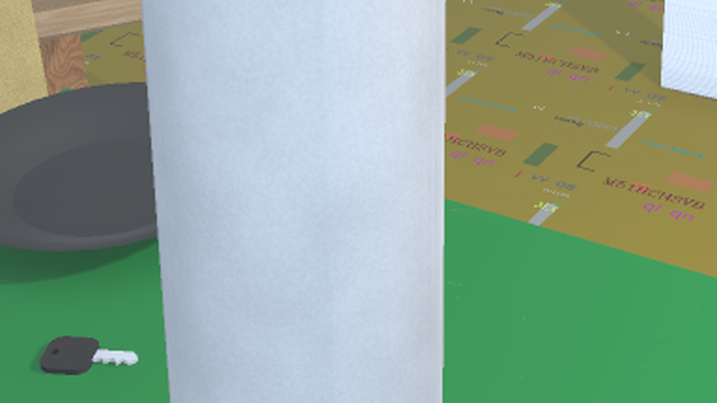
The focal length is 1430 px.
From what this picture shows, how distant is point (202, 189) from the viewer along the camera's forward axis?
0.255 m

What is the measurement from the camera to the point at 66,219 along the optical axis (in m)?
0.732

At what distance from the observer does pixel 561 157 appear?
6.500 feet

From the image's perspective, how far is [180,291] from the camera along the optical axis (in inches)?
10.66

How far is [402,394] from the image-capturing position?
0.276 meters

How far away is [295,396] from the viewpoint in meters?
0.267
